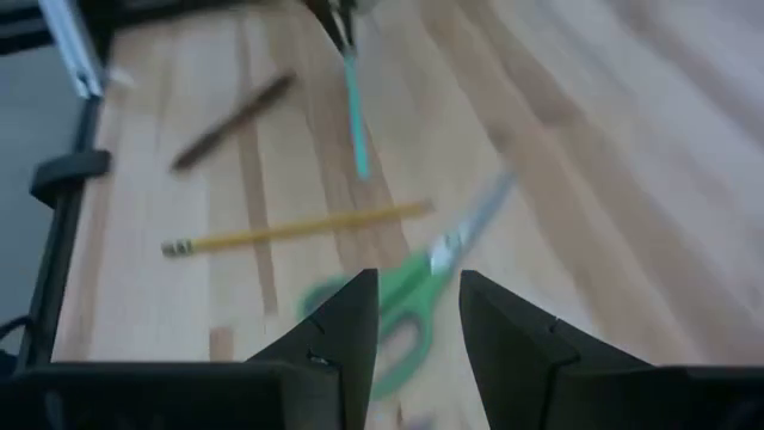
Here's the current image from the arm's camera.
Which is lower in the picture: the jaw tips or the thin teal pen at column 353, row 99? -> the jaw tips
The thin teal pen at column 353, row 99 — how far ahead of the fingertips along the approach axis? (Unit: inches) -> 10.1
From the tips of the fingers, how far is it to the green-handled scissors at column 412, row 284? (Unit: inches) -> 5.1
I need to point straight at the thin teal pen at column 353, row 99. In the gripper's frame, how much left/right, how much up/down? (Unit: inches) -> left: 1.5, then up: 1.3
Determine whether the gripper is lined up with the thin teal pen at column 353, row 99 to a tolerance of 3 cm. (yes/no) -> no
